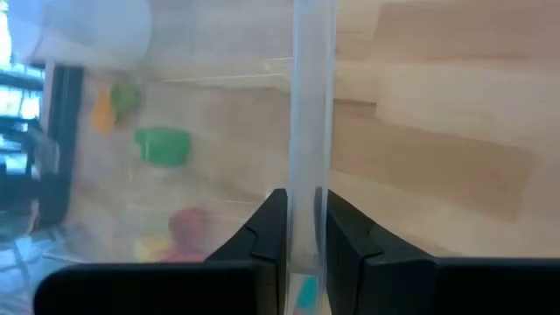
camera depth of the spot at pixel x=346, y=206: 8.7 centimeters
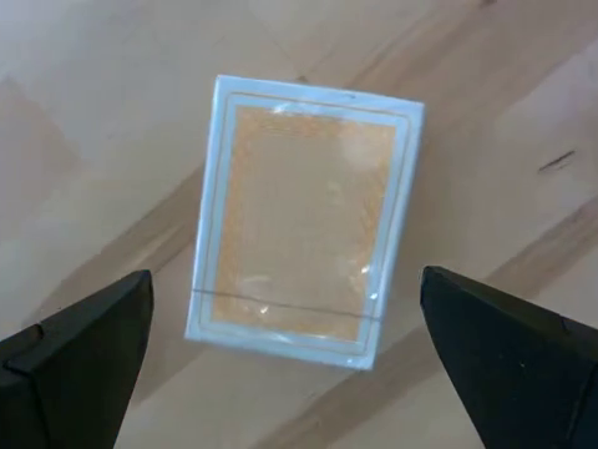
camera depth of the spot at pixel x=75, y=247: 15.7 centimeters
